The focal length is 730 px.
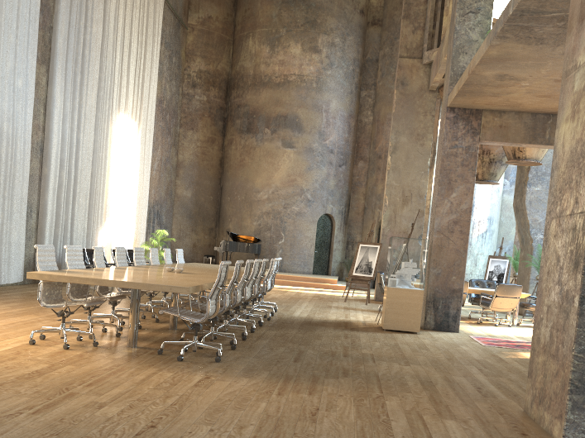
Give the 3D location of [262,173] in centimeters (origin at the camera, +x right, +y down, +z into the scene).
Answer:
(-108, -161, 2666)

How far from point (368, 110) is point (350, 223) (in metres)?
4.33

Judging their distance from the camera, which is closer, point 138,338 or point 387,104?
point 138,338

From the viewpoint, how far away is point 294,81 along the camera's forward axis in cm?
2664

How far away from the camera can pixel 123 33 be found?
1965 cm

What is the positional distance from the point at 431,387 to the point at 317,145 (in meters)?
20.3

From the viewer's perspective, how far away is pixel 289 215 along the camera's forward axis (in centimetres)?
2645

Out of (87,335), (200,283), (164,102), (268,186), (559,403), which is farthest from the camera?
(268,186)

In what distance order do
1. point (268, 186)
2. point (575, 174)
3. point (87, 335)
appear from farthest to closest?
1. point (268, 186)
2. point (87, 335)
3. point (575, 174)

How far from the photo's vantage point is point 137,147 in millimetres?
21478

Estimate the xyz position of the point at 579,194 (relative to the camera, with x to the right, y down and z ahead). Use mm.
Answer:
(2057, -167, 5334)

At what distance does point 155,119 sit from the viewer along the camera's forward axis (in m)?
23.9

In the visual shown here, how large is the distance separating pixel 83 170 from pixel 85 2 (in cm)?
375

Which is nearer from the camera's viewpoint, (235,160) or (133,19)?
(133,19)

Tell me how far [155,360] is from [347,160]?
2129cm

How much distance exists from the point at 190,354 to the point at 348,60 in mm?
21421

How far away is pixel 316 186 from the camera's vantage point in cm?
2673

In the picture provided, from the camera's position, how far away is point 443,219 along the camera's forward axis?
12.7m

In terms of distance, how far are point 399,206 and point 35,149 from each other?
9.44 metres

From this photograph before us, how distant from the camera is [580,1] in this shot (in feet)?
19.5

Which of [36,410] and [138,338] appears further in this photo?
[138,338]

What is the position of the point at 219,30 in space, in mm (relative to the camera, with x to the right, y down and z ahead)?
(-2733, -6972, 28033)

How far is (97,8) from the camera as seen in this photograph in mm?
17603
